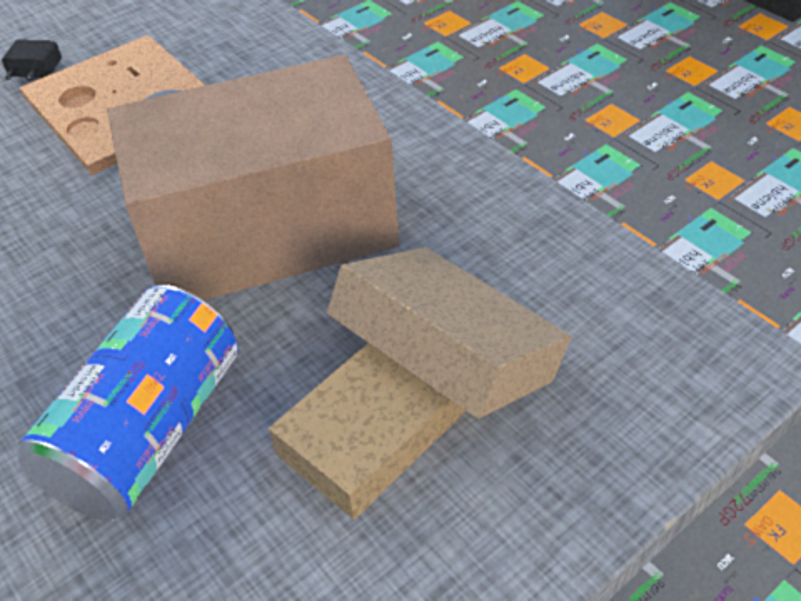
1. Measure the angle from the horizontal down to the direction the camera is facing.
about 48°
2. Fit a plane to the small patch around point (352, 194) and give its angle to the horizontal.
about 90°
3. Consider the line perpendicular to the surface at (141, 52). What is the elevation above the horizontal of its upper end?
about 90°
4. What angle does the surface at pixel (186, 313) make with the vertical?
about 66°
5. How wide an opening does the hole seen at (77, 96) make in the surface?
about 3.0 cm
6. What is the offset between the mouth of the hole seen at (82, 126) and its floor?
about 0.4 cm
